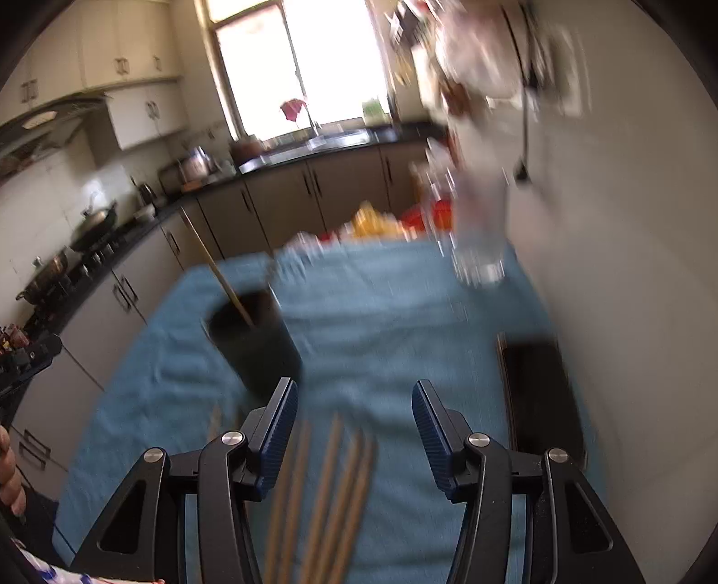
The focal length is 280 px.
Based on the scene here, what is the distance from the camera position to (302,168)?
130.5 cm

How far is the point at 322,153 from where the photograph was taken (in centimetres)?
125.6

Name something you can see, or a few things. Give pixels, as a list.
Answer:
- clear glass mug (477,244)

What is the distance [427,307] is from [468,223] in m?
0.127

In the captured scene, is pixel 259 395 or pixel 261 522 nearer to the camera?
pixel 261 522

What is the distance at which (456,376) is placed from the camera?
26.9cm

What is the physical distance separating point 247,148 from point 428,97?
1.148 meters

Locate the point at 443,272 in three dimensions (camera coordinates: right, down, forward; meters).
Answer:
(0.128, -0.030, 0.413)

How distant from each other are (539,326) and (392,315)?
0.193 metres

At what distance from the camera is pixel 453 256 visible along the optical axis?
1.340 feet

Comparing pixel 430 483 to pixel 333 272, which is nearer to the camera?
pixel 430 483

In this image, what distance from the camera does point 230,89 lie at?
1.499 metres

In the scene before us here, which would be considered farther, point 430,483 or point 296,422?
point 296,422

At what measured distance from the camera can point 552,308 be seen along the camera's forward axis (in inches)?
18.71

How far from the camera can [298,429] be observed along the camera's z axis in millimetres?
252

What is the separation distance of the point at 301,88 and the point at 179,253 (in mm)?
1343

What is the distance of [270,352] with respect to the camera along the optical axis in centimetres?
25.7

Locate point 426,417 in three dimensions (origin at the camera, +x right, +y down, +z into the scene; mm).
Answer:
(25, 45, 92)
